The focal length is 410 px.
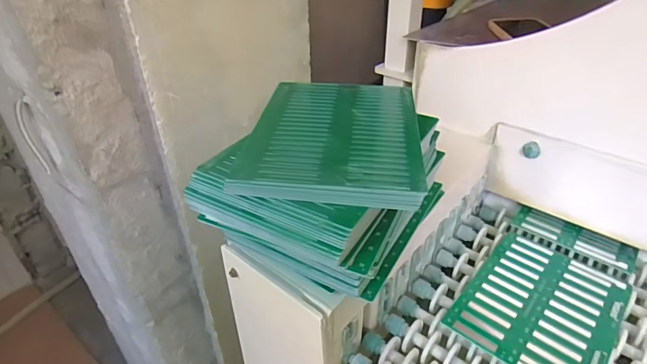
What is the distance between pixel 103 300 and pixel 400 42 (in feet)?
2.734

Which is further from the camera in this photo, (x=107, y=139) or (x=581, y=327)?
(x=107, y=139)

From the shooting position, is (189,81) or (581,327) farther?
(189,81)

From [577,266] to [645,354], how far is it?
0.412 ft

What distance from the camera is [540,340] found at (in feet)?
1.501

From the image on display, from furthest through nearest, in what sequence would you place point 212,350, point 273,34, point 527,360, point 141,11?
point 212,350
point 273,34
point 141,11
point 527,360

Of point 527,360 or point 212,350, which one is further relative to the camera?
point 212,350

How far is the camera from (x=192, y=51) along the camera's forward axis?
0.595 m

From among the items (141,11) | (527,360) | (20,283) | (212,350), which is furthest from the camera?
(20,283)

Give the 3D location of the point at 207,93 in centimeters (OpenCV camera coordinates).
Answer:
(-18.2, -13.9, 64.1)

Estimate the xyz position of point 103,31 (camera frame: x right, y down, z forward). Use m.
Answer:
(-0.272, -0.186, 0.504)

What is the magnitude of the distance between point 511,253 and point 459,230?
0.086 metres

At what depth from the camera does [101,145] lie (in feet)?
1.817

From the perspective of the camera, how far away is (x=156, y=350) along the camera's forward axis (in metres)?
0.826

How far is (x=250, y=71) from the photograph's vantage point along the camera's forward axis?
69.4cm

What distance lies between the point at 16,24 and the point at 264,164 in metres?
0.341

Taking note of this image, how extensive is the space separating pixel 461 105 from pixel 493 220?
7.63 inches

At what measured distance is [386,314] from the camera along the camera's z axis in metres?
0.502

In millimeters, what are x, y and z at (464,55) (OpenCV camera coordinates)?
(212, -189, 613)

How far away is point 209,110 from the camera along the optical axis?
2.153ft

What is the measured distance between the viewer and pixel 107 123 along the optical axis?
21.76 inches

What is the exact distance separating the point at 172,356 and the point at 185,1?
27.43 inches

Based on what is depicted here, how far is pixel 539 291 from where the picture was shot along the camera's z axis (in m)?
0.514
